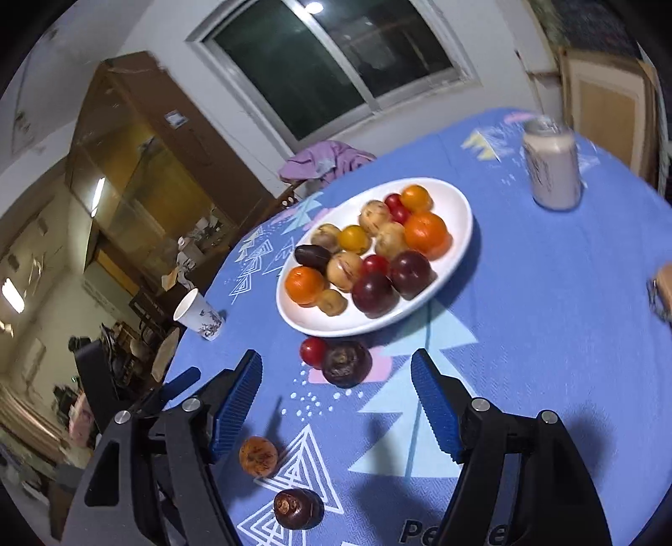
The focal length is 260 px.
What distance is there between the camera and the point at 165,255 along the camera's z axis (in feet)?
5.371

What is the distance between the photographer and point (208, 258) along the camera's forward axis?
1.233 m

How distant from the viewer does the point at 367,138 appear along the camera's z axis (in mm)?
1221

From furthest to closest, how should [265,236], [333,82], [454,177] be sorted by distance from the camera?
1. [333,82]
2. [265,236]
3. [454,177]

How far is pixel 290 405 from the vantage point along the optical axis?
24.5cm

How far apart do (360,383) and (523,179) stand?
1.050ft

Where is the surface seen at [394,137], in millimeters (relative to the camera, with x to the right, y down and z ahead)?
(297, -787, 1179)

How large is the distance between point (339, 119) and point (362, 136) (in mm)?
204

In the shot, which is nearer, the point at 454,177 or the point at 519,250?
the point at 519,250

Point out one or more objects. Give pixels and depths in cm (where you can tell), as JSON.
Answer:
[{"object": "orange fruit", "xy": [258, 457], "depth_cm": 18.8}, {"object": "drink can", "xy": [550, 166]}, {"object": "dark purple fruit", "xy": [313, 256], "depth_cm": 29.6}, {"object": "white plate", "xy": [463, 211], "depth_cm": 24.2}, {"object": "paper cup", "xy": [198, 314], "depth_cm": 40.9}, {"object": "red tomato", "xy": [313, 350], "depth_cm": 24.4}]

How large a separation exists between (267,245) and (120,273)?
4.263 metres

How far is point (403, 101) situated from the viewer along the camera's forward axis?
1.093 metres

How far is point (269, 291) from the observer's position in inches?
17.10

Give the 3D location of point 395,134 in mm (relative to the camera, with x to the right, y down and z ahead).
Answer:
(302, -797, 1167)

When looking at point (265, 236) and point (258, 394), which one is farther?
point (265, 236)

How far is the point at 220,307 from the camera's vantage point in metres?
0.520

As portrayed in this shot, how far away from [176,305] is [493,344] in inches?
74.48

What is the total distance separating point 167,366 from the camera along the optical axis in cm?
147.5
